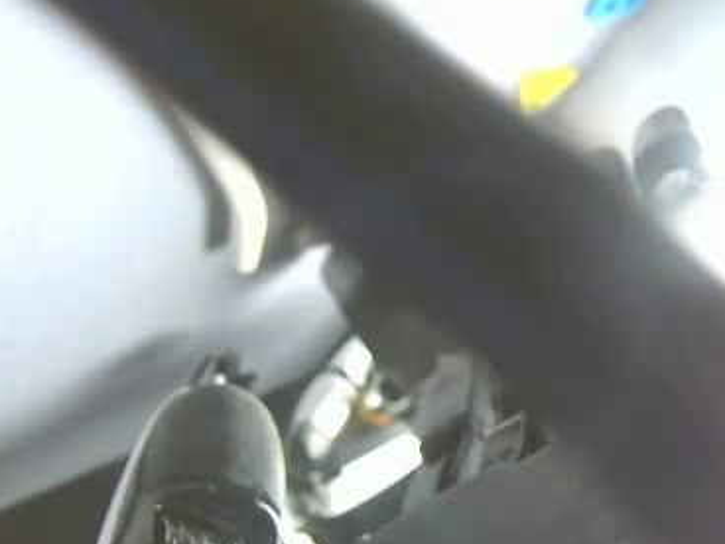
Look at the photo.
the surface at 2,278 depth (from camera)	13.0 in
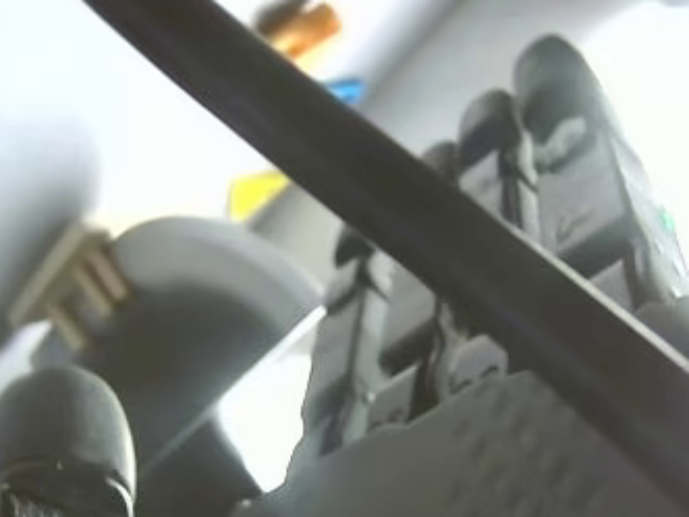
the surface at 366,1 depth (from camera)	15.1 in
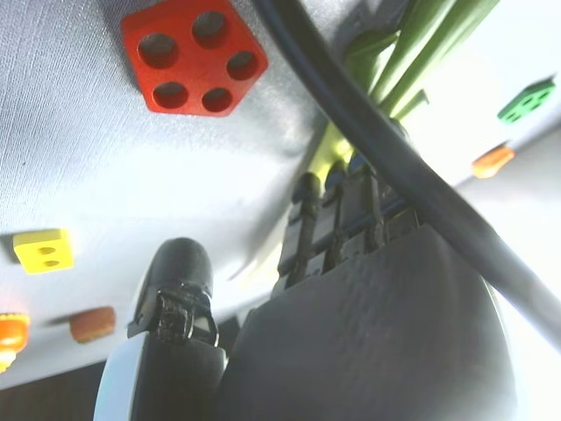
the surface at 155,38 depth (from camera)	3.7 in
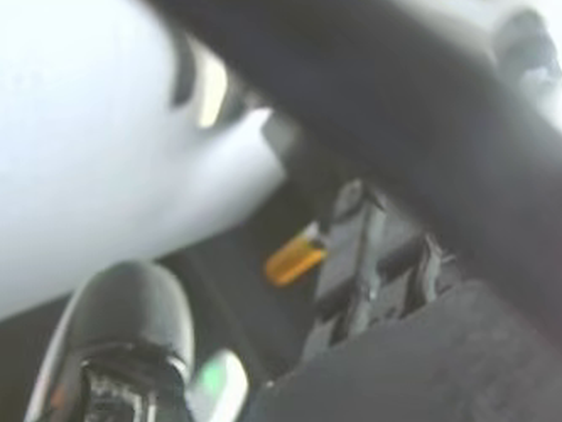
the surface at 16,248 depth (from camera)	20.7 in
